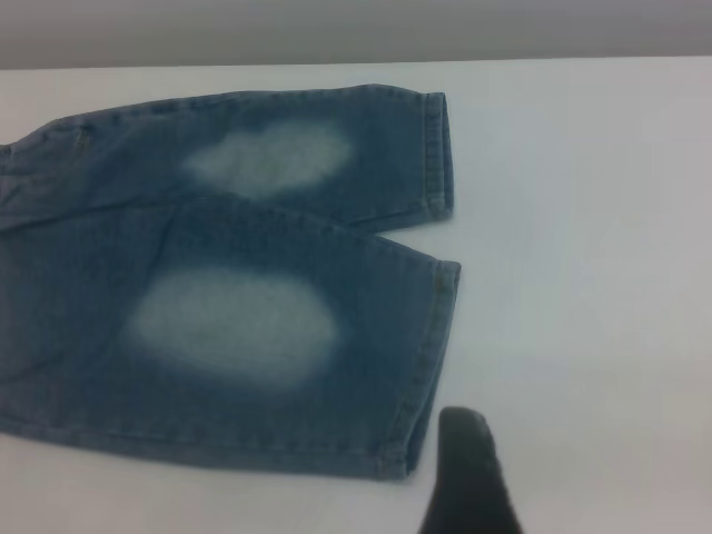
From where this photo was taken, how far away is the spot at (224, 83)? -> 74.5 cm
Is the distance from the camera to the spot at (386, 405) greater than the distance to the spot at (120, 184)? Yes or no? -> no
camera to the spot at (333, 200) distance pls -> 61.7 cm
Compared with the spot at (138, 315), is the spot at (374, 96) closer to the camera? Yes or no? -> no
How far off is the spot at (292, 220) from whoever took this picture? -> 60.1 cm
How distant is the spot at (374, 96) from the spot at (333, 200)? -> 14.5 cm
